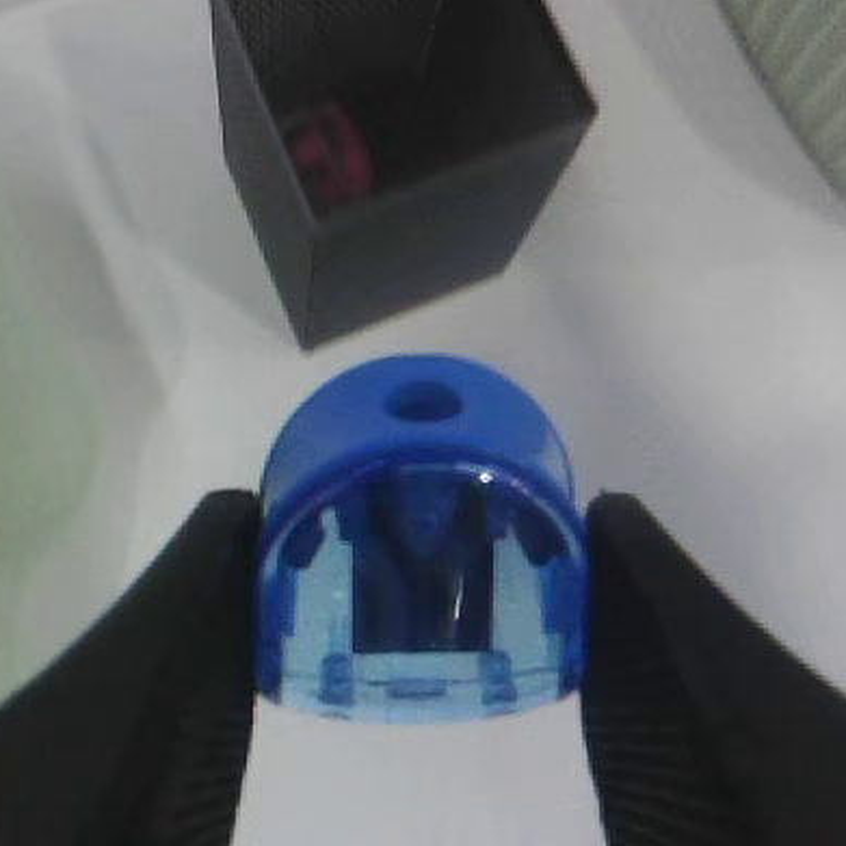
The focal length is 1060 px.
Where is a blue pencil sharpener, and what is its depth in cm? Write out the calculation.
Pixel: (423, 585)
Opposite edges: (423, 355), (423, 721)
Size in pixels = 721 - 355 = 366 px
Physical size: about 3.7 cm
Depth = focal length * physical size / size in pixels = 1060 * 3.7 / 366 = 10.7 cm
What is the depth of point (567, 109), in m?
0.241
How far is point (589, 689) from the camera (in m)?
0.110
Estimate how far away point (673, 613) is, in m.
0.090
